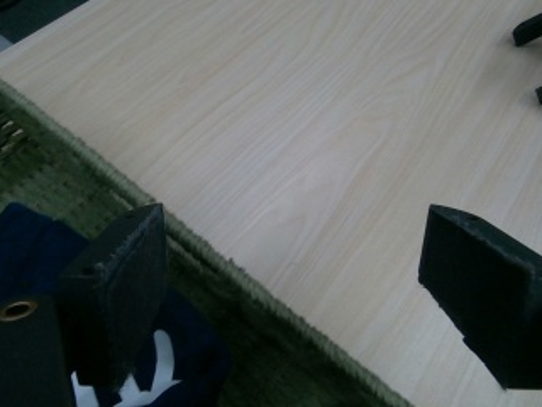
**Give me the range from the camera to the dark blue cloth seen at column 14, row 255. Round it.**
Roughly 17 centimeters.

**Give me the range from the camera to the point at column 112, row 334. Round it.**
Roughly 7 centimeters.

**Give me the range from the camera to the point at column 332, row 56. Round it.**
Roughly 39 centimeters.

